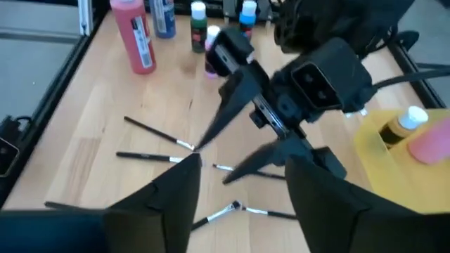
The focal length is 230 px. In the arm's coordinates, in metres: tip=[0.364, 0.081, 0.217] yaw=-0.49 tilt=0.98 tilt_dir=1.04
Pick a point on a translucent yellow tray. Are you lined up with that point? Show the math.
Translucent yellow tray: at (396, 183)
Spot straight below the gripper: (221, 241)
Error right in the image ≈ 0.235 m
Error up in the image ≈ 0.067 m
Image right, in the arm's axes = (cos(yaw), sin(yaw)) = (cos(-0.49), sin(-0.49)) = (0.882, -0.471)
Image up, in the arm's axes = (-sin(yaw), cos(yaw)) = (0.471, 0.882)
Move = error right · image right + error up · image up = 0.235 · (0.882, -0.471) + 0.067 · (0.471, 0.882) = (0.239, -0.052) m
New position = tip + move = (0.364, 0.081) + (0.239, -0.052) = (0.603, 0.029) m
Length of the move = √(0.239² + (-0.052)²) = 0.245 m
Lined up (within 0.02 m)? 0.245 ≥ 0.02, so no
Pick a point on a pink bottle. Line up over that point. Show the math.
Pink bottle: at (135, 34)
Spot straight below the gripper: (221, 241)
Error right in the image ≈ -0.153 m
Error up in the image ≈ 0.296 m
Image right, in the arm's axes = (cos(yaw), sin(yaw)) = (cos(-0.49), sin(-0.49)) = (0.882, -0.471)
Image up, in the arm's axes = (-sin(yaw), cos(yaw)) = (0.471, 0.882)
Move = error right · image right + error up · image up = -0.153 · (0.882, -0.471) + 0.296 · (0.471, 0.882) = (0.004, 0.333) m
New position = tip + move = (0.364, 0.081) + (0.004, 0.333) = (0.368, 0.414) m
Length of the move = √(0.004² + 0.333²) = 0.333 m
Lined up before the move (within 0.02 m)? 0.333 ≥ 0.02, so no
